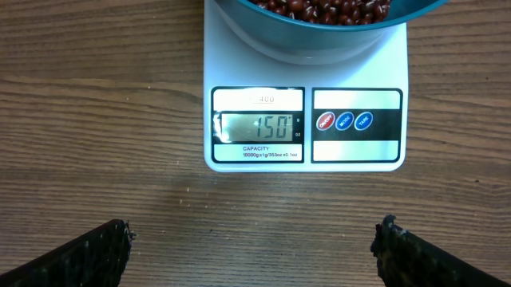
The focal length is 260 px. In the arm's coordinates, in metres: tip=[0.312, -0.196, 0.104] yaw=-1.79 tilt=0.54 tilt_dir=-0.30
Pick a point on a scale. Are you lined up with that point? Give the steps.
Scale: at (300, 118)
Where the gripper would land: (247, 198)
Offset right in the image ≈ 0.037 m
Offset up in the image ≈ 0.062 m
Image right, in the arm's axes = (cos(yaw), sin(yaw)) = (cos(-1.79), sin(-1.79)) = (-0.217, -0.976)
Image up, in the arm's axes = (-sin(yaw), cos(yaw)) = (0.976, -0.217)
Move = offset right × image right + offset up × image up = 0.037 × (-0.217, -0.976) + 0.062 × (0.976, -0.217) = (0.052, -0.050) m
Target = tip + move = (0.312, -0.196) + (0.052, -0.050) = (0.364, -0.246) m
Distance to move = √(0.052² + (-0.050)²) = 0.072 m
Lined up (within 0.02 m)? 0.072 ≥ 0.02, so no
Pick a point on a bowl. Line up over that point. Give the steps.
Bowl: at (299, 42)
Where the gripper would land: (247, 198)
Offset right in the image ≈ 0.025 m
Offset up in the image ≈ 0.094 m
Image right, in the arm's axes = (cos(yaw), sin(yaw)) = (cos(-1.79), sin(-1.79)) = (-0.217, -0.976)
Image up, in the arm's axes = (-sin(yaw), cos(yaw)) = (0.976, -0.217)
Move = offset right × image right + offset up × image up = 0.025 × (-0.217, -0.976) + 0.094 × (0.976, -0.217) = (0.086, -0.045) m
Target = tip + move = (0.312, -0.196) + (0.086, -0.045) = (0.398, -0.241) m
Distance to move = √(0.086² + (-0.045)²) = 0.097 m
Lined up to begin with (within 0.02 m)? 0.097 ≥ 0.02, so no
